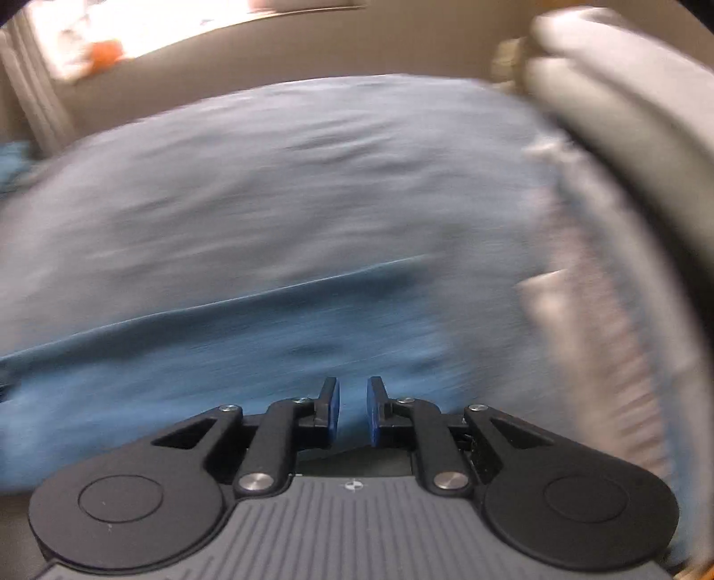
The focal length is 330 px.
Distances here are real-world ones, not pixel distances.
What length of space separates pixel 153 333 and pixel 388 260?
0.207 metres

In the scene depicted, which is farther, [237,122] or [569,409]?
[237,122]

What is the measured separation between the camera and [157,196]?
0.372m

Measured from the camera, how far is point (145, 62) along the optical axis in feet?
3.013

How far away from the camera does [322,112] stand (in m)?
0.442

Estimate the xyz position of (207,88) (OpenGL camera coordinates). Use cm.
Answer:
(-61.4, 90.5, -106.7)

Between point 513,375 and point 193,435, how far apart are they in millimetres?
196

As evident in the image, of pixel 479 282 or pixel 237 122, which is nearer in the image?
pixel 479 282

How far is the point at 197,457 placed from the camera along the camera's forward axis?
2.40 inches

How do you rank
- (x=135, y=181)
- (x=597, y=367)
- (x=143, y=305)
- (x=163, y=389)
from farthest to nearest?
(x=135, y=181) > (x=143, y=305) > (x=163, y=389) > (x=597, y=367)

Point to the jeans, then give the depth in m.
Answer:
(231,352), 0.229 m

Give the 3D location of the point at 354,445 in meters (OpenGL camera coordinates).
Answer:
(0.000, -0.081, -0.181)

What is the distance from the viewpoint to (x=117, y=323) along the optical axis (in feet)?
0.848

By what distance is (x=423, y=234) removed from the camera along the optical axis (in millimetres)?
281

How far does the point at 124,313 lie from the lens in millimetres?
265

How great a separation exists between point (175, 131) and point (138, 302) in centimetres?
42.4

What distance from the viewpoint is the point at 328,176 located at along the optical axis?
0.342m

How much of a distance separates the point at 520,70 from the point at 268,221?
719 mm
